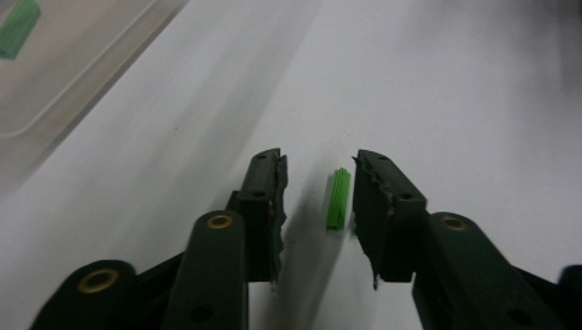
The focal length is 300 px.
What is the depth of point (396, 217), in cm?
7.2
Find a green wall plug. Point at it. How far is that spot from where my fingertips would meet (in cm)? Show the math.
Where the fingertips would meet: pixel (316, 185), depth ≈ 11.4 cm
Green wall plug: pixel (338, 198), depth ≈ 12.0 cm
Forward = object depth - fingertip depth = 12.0 - 11.4 = 0.6 cm
Right of the fingertips ≈ 0.9 cm
Down from the fingertips ≈ 0.6 cm
Distance = sqrt(forward^2 + right^2 + down^2) = sqrt(0.6^2 + 0.9^2 + 0.6^2) = 1.2 cm
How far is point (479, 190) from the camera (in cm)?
13.4
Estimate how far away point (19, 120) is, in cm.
11.7
